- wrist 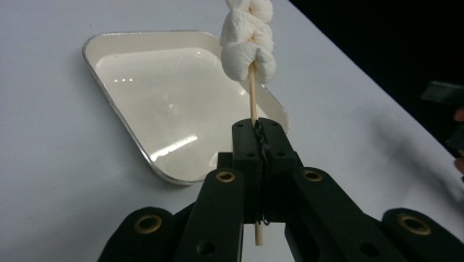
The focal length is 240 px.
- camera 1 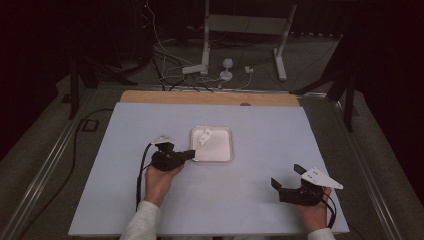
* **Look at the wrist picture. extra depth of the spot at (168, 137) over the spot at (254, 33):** 79 mm
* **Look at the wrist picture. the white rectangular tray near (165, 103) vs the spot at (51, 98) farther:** the white rectangular tray near (165, 103)
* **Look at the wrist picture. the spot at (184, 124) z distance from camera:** 202 mm
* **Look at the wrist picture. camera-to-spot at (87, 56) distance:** 182 mm
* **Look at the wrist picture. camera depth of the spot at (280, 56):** 357 mm
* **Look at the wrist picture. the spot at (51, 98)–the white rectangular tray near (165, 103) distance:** 79 mm
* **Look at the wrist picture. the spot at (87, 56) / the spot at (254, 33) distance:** 142 mm
